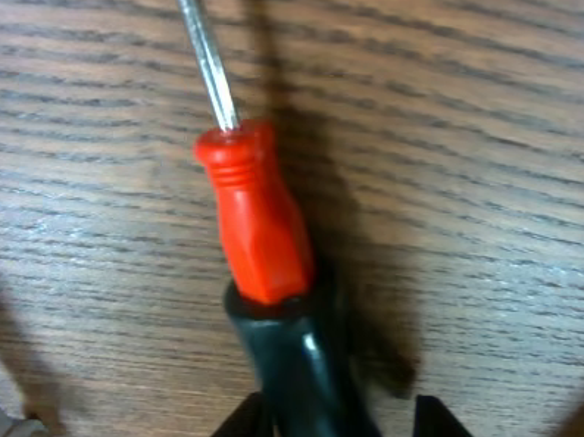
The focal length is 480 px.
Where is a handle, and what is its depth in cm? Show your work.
Location: (265, 242)
Opposite edges: (228, 132), (284, 298)
Size in the image = √((284 - 228)² + (298 - 132)²) = 175 px
True size ≈ 2.6 cm
Distance = focal length × true size / size in the image = 480 × 2.6 / 175 = 7.1 cm
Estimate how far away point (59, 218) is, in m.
0.076
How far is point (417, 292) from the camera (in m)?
0.085
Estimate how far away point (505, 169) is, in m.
0.073
